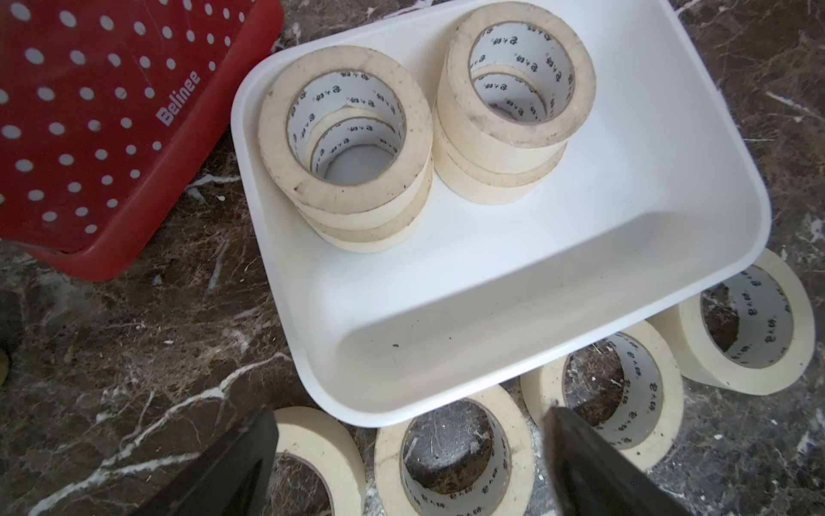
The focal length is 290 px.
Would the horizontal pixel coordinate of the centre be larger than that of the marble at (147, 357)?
yes

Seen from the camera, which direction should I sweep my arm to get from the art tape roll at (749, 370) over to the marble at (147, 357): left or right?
left

